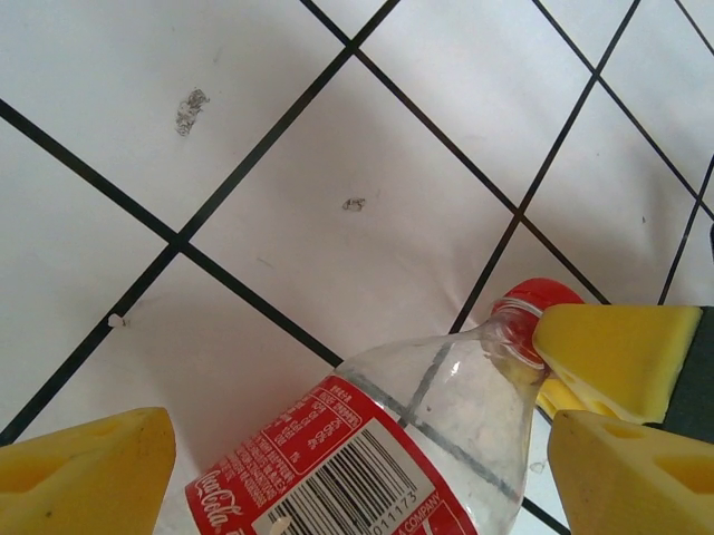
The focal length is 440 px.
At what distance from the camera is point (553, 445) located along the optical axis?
0.092m

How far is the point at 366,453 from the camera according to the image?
0.092m

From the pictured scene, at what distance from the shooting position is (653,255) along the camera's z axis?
9.09 inches

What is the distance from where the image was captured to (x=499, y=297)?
0.609ft

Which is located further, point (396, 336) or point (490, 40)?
point (490, 40)

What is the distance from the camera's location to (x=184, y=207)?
138 mm

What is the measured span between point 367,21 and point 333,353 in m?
0.130

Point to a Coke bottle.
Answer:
(435, 424)

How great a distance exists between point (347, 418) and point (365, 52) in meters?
0.140

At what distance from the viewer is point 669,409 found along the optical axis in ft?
0.357

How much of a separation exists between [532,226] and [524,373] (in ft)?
0.253

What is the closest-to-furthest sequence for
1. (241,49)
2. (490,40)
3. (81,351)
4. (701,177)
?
(81,351) < (241,49) < (490,40) < (701,177)

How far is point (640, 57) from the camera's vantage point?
247 millimetres

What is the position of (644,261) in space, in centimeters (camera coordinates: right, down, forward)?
(15.0, -0.5, 22.7)

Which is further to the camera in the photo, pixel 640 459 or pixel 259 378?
pixel 259 378

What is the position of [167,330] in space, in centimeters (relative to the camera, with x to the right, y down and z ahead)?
(-5.6, 1.8, 13.2)

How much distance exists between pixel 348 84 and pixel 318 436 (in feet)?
0.424

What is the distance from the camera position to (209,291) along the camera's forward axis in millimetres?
138
